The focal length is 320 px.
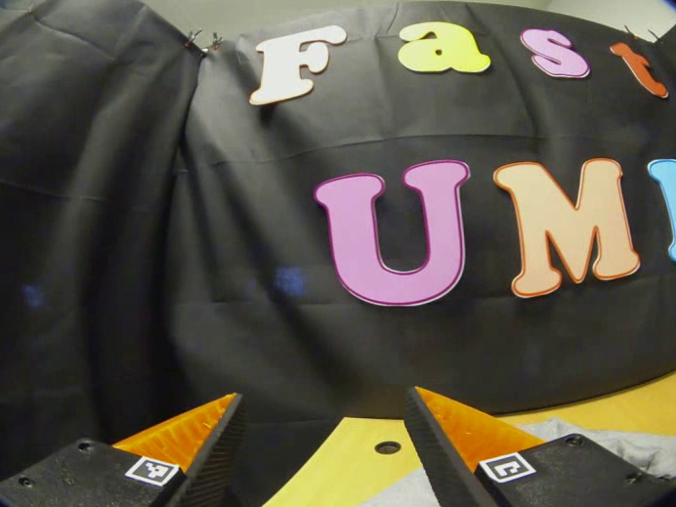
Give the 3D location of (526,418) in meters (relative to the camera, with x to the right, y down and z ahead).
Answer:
(0.409, 0.399, 0.493)

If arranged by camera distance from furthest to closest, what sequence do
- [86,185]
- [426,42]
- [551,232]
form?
[426,42] → [551,232] → [86,185]

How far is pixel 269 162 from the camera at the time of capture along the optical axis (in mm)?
715

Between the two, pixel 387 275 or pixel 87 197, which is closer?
pixel 87 197

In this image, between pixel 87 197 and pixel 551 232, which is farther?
pixel 551 232

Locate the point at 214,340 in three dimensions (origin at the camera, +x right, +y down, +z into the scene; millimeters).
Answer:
(-290, 234, 671)

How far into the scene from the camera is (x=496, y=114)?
57.0 cm

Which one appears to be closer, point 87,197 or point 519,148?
point 87,197

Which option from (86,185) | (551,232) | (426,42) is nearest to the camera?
(86,185)

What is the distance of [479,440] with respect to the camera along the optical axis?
3.39 inches

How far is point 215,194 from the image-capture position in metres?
0.720

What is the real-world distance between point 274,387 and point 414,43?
104.7 centimetres

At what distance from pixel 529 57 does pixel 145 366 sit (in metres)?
1.251

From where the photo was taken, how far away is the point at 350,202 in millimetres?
650

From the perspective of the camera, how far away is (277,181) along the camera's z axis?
27.73 inches

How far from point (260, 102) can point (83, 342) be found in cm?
76.2

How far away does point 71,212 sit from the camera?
0.387 m

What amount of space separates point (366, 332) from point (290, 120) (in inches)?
23.40

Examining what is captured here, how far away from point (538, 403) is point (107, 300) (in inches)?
35.96

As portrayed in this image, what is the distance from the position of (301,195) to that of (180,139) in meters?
0.417

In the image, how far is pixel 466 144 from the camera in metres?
0.586

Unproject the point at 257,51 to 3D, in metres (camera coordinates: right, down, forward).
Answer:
(-0.245, -0.726, 0.769)

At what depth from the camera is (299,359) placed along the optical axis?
664 mm
